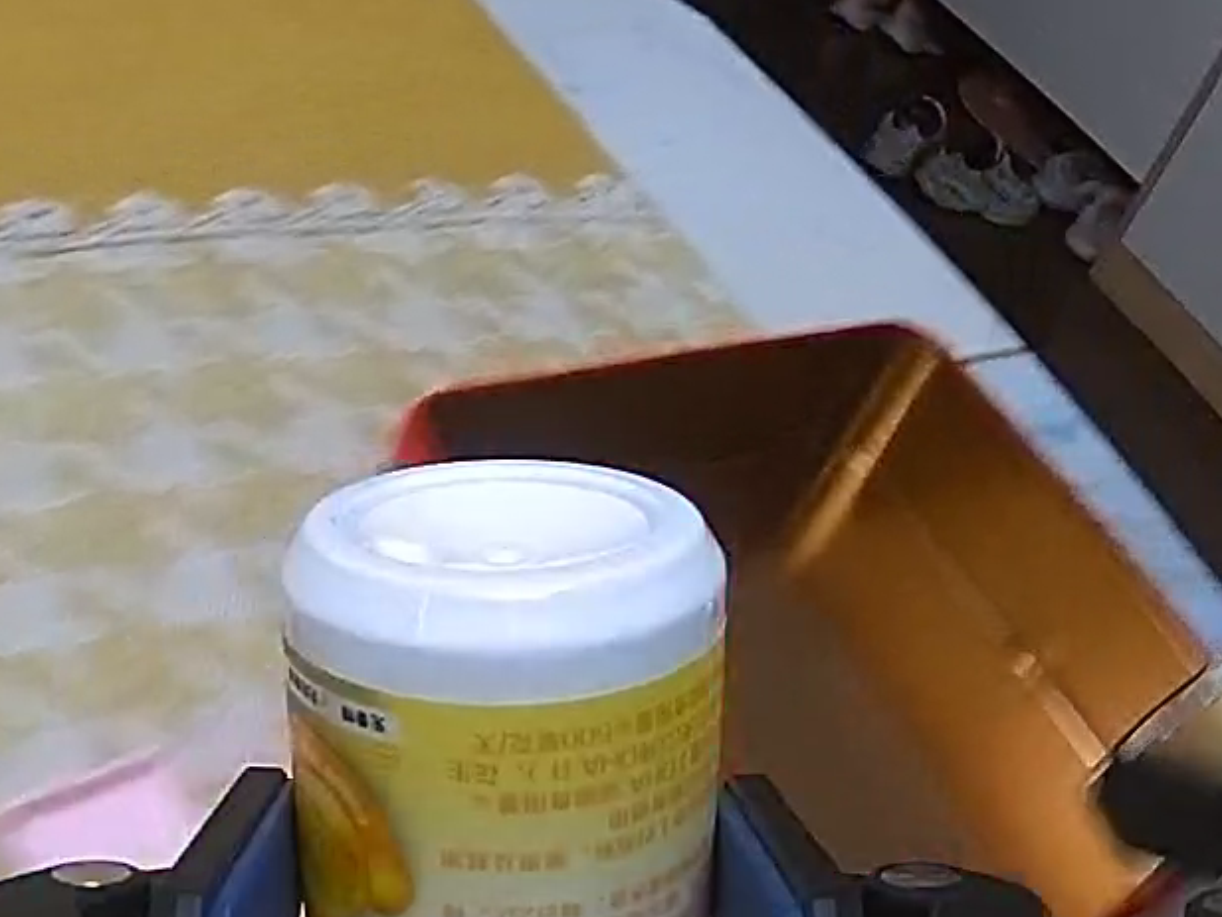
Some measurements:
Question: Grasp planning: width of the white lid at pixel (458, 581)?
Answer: Best guess: 3.9 centimetres.

